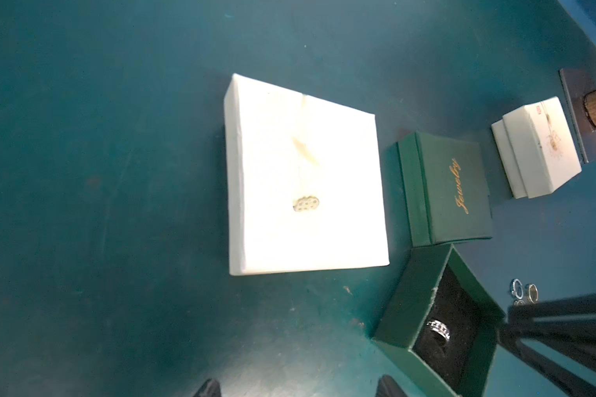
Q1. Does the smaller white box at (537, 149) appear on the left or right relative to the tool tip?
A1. right

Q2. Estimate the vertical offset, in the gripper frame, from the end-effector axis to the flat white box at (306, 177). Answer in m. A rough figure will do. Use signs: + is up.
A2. 0.05

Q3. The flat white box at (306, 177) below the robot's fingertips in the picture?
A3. no

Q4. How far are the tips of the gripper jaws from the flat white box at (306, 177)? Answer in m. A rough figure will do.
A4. 0.08

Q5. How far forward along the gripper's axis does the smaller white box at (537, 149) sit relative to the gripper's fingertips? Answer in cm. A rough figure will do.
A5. 20

